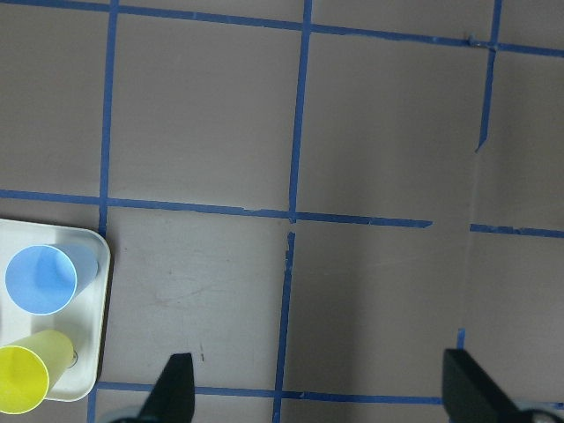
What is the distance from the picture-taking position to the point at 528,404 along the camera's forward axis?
0.564m

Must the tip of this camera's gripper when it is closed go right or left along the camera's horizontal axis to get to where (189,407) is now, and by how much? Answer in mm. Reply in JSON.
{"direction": "left", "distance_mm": 45}

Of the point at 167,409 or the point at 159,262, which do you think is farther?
the point at 159,262

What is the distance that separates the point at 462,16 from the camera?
20.79 inches

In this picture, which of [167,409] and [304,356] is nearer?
[167,409]

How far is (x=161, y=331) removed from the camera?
0.531m

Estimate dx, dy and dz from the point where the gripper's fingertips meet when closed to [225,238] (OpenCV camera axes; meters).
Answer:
(-0.089, -0.025, 0.368)

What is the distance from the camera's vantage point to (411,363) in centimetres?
55.1

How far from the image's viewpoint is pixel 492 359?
0.557 m

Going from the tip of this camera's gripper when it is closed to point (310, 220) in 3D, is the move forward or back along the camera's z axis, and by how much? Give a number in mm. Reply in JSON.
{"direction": "forward", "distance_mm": 373}

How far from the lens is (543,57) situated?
1.762 ft

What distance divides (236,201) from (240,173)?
37 mm

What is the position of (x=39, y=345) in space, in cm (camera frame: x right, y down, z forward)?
(-27.8, 15.0, 46.2)

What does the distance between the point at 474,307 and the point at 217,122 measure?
0.421 metres

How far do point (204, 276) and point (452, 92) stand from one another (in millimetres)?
402

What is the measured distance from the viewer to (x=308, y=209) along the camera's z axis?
0.532 metres

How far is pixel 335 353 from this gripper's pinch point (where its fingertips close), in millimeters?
410

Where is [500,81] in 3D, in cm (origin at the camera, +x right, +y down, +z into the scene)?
(28.3, -17.3, 53.6)

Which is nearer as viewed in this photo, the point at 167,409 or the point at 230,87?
the point at 167,409

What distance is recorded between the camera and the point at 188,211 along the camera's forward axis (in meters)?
0.524

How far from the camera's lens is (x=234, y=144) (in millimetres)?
522

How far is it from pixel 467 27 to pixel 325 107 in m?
0.212

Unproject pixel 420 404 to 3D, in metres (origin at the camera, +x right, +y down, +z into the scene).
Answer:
(0.185, 0.260, 0.555)

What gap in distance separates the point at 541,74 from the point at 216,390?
60.0 centimetres

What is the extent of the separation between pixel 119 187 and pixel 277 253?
0.217 m
